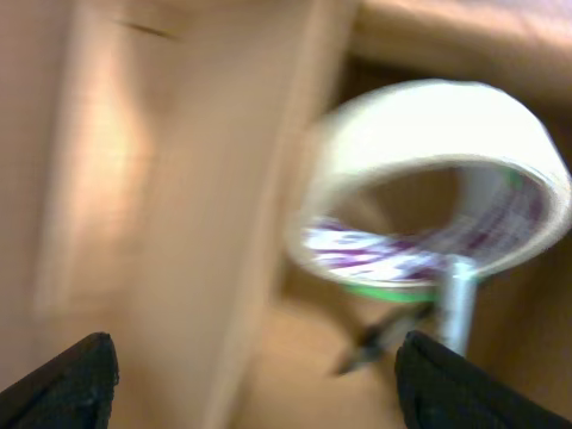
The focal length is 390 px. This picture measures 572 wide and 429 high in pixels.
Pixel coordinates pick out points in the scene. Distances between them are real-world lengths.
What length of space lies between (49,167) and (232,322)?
0.181m

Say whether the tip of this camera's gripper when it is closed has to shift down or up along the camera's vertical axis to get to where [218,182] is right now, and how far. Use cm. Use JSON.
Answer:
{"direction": "up", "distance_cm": 4.7}

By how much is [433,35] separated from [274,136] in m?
0.060

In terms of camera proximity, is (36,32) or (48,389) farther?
(36,32)

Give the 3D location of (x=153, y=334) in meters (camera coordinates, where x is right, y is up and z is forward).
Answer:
(-0.068, -0.062, 0.195)

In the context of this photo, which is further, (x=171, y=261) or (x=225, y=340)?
(x=171, y=261)

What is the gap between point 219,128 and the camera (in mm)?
158

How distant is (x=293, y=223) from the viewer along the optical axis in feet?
0.426

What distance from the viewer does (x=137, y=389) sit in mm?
197

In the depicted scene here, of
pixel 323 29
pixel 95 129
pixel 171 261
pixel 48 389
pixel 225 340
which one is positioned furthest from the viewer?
pixel 95 129

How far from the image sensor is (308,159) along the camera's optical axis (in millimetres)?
124

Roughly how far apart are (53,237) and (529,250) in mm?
269

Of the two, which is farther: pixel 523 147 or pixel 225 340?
pixel 225 340

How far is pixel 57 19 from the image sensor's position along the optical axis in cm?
22.4

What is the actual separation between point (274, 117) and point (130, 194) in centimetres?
14.3

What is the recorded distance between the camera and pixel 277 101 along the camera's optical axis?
130 mm

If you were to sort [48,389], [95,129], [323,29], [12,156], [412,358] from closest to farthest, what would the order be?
[48,389] → [412,358] → [323,29] → [95,129] → [12,156]

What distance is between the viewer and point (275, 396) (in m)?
0.251

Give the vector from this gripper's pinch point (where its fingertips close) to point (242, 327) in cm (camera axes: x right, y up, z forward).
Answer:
(-1.0, -0.9, 5.0)

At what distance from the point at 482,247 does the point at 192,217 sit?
0.399 feet

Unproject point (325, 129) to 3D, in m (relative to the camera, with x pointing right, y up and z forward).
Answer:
(0.012, 0.027, 0.122)

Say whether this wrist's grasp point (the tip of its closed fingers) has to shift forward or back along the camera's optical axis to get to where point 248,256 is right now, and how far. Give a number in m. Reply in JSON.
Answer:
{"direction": "forward", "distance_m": 0.044}

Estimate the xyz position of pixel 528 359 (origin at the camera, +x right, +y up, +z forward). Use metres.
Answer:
(0.121, -0.073, 0.199)

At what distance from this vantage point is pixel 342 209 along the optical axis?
0.222m

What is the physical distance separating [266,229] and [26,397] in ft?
0.279

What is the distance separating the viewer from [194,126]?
0.175 metres

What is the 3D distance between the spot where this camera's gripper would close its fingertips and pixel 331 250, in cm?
7.2
